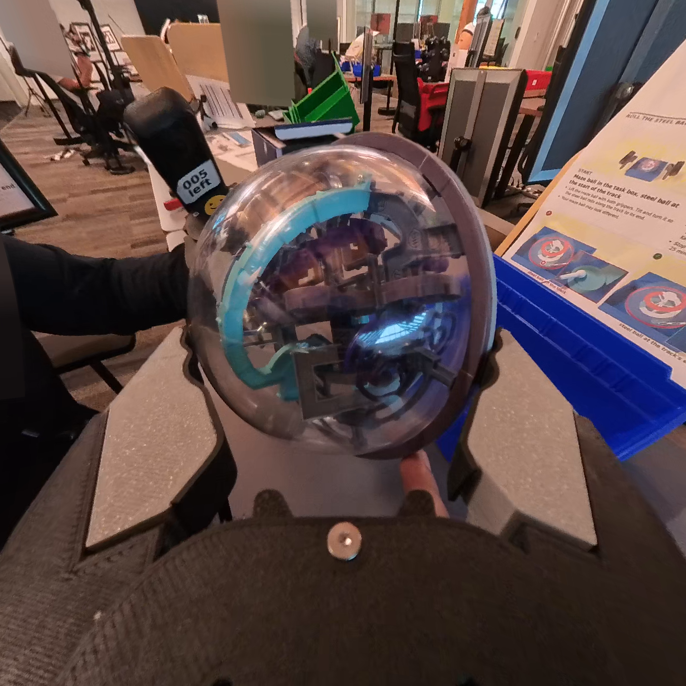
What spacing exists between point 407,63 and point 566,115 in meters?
2.42

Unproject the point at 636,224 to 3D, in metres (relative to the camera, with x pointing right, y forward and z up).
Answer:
(0.333, 0.326, 0.134)

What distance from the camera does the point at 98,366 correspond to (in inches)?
35.23

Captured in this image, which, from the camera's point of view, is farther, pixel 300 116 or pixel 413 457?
pixel 300 116

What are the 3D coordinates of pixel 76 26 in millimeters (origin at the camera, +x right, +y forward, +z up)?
(-3275, 3538, 3894)

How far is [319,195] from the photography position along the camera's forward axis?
0.368ft

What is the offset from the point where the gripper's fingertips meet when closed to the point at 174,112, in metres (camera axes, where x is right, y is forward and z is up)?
(-0.115, 0.045, 0.145)

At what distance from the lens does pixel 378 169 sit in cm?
11.4

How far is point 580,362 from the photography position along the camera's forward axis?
0.34 metres

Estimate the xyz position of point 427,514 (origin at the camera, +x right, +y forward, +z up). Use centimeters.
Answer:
(1.7, 5.6, -3.4)

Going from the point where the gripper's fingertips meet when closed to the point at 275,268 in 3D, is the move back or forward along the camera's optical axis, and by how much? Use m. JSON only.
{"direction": "back", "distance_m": 0.039}

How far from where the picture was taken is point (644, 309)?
1.039 ft

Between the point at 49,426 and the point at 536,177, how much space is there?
3.173ft

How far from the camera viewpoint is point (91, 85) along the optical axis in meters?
3.31

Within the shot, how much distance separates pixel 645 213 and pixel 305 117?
4.035 feet

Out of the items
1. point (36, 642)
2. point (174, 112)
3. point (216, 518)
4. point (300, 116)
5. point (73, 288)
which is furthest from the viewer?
point (300, 116)

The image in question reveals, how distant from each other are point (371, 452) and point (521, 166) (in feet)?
9.10

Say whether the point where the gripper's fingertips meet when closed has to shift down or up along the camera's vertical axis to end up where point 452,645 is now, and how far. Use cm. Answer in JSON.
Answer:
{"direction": "down", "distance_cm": 5.5}

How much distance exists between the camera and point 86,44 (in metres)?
3.31

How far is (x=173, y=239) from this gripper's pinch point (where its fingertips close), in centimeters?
64.2

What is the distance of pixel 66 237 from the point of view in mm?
2207

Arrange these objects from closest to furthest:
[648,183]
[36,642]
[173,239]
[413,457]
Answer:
[36,642] → [413,457] → [648,183] → [173,239]

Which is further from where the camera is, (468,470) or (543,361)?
(543,361)

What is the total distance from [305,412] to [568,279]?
415mm

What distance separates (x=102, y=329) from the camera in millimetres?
422

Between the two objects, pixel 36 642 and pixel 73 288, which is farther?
pixel 73 288

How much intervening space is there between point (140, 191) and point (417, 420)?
12.373ft
